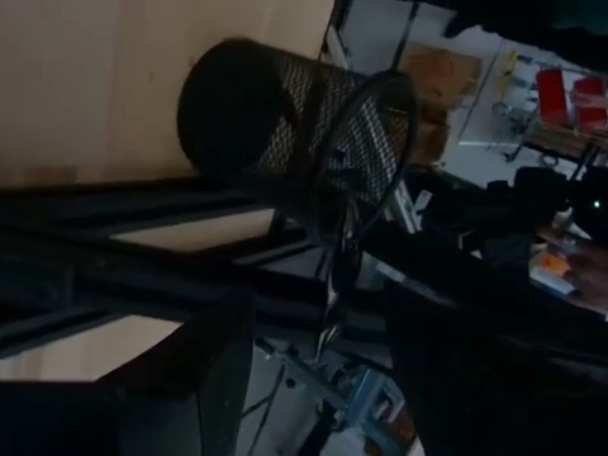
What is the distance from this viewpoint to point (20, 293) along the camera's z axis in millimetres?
141

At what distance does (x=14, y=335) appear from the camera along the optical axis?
0.618 ft

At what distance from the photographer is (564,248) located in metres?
0.433

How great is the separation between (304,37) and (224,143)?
0.356ft

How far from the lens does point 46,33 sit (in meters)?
0.159

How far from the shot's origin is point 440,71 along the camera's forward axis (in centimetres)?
291.4

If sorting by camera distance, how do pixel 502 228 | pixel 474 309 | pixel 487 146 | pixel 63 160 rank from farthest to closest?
1. pixel 487 146
2. pixel 502 228
3. pixel 474 309
4. pixel 63 160

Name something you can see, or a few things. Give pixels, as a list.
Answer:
- dark mesh bin [285, 127]

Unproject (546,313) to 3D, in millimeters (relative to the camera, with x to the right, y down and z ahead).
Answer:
(132, 47, 227)

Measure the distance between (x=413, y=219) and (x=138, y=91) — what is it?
0.188 metres

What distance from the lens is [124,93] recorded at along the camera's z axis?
7.70 inches

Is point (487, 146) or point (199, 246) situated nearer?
point (199, 246)

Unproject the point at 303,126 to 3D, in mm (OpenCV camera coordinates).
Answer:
(-1, -51, 208)

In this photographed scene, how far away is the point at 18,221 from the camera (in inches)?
5.78

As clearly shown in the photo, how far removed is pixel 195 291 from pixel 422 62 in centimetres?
318.3

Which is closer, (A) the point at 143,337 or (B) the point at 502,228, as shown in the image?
(A) the point at 143,337

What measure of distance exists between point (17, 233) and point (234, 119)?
12.0 centimetres

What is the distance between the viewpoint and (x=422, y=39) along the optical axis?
9.513 ft
